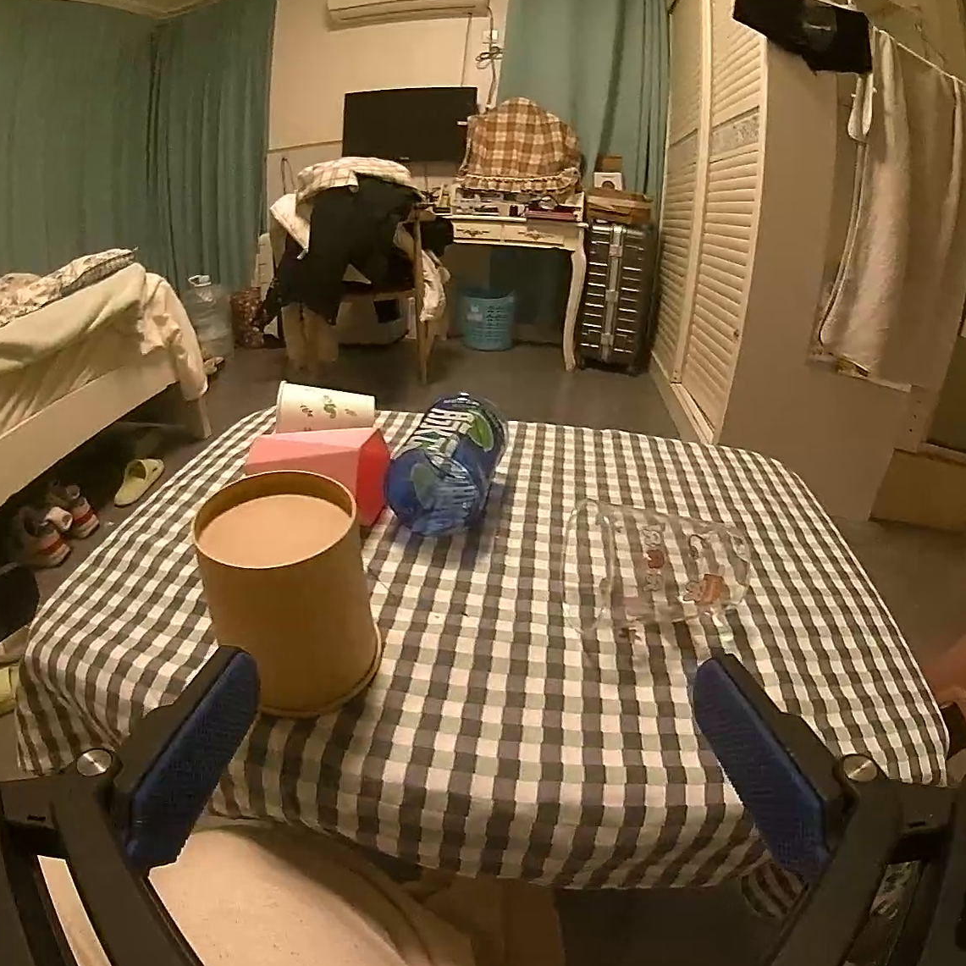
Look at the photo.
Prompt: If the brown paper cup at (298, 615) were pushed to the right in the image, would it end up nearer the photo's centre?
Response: yes

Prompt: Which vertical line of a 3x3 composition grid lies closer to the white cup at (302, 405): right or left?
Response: left

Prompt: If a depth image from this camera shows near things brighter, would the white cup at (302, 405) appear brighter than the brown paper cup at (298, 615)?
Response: no

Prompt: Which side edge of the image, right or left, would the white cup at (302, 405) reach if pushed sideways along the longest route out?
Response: right

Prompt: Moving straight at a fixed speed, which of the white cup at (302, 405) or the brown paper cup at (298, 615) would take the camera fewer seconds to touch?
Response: the brown paper cup

